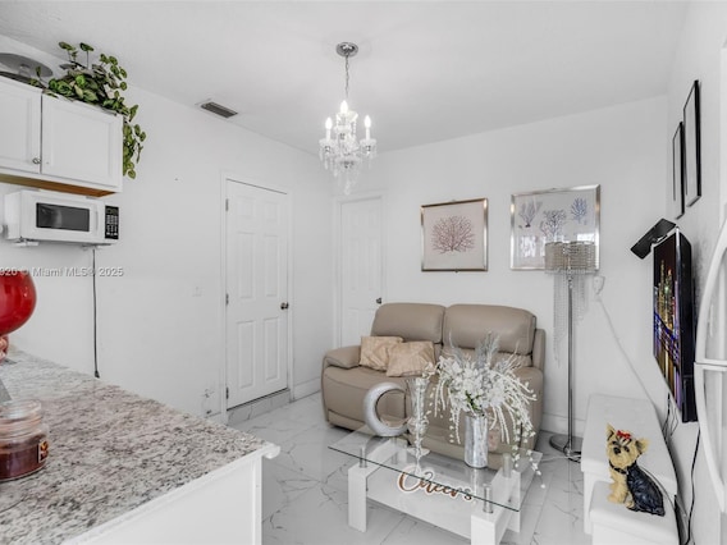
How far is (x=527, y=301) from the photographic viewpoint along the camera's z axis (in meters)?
3.31

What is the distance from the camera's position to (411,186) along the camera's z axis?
3.99 m

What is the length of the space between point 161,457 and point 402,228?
340 centimetres

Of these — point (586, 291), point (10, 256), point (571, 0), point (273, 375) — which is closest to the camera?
point (571, 0)

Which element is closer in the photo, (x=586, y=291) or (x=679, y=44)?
(x=679, y=44)

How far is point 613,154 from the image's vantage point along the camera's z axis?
9.79ft

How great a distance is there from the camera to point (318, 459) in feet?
8.96

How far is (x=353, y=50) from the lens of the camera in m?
2.24

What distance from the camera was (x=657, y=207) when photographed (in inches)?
111

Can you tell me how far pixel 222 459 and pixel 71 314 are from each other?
2.16m

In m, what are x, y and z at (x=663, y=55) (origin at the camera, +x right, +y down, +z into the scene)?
(1.79, -1.30, 2.28)

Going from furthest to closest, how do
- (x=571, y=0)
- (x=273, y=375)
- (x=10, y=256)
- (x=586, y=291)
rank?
(x=273, y=375)
(x=586, y=291)
(x=10, y=256)
(x=571, y=0)

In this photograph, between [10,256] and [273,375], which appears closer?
[10,256]

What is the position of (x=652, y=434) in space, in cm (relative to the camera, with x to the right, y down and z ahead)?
(166, 93, 219)

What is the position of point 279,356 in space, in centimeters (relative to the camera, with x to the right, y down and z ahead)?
(-83, 83, 385)

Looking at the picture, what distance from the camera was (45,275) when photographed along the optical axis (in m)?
2.31

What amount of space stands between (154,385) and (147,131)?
1.85m

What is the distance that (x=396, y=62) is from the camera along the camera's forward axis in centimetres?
236

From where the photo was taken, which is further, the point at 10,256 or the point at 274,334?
the point at 274,334

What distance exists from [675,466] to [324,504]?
1.97m

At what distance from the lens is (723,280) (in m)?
0.99

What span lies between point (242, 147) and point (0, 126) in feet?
5.78

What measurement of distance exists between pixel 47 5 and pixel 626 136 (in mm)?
3730
